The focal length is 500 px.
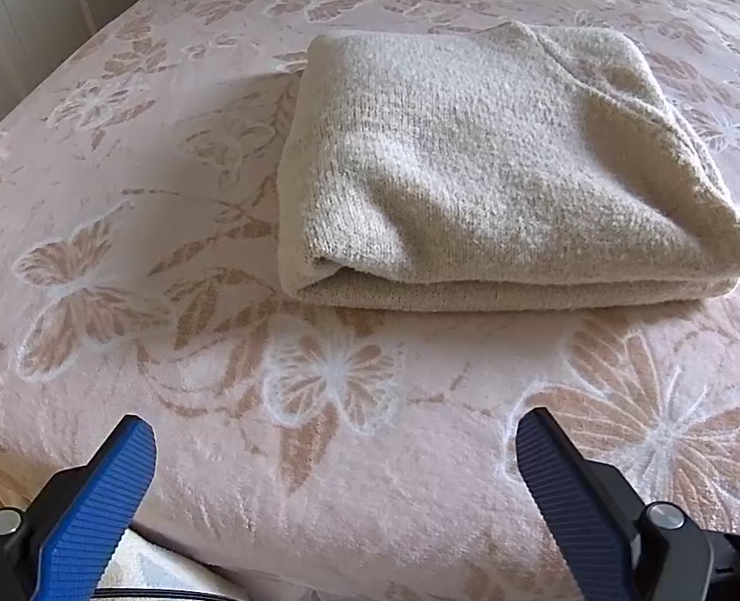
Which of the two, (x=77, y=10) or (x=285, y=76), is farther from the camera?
(x=77, y=10)

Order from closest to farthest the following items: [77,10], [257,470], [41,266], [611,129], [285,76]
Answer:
[257,470]
[611,129]
[41,266]
[285,76]
[77,10]

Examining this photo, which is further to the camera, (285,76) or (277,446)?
(285,76)

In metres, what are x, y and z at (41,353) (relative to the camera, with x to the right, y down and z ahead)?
(-0.182, 0.032, 0.236)

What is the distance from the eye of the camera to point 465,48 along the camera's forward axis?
0.293m

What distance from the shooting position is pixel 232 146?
0.346 meters

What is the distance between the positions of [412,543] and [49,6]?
1544 mm

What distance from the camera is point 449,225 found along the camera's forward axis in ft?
0.685

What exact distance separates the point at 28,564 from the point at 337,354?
0.178 metres

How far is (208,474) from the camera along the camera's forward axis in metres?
0.202

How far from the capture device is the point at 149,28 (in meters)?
0.544

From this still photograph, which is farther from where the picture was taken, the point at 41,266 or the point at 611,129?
the point at 41,266

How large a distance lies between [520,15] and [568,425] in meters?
0.488

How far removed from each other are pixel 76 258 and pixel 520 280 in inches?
10.26

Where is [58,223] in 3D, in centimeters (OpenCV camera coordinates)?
(-21.9, -5.3, 30.3)

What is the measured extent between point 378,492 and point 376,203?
0.399 ft

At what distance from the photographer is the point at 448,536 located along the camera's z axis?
186mm

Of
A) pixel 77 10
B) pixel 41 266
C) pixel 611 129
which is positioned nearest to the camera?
pixel 611 129

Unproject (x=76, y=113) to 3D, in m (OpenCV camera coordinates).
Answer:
(-0.288, -0.183, 0.410)

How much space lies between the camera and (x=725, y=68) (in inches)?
16.79

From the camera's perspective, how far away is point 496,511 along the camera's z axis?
188mm

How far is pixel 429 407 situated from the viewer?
21.4 cm

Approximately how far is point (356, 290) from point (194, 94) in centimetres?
29.1
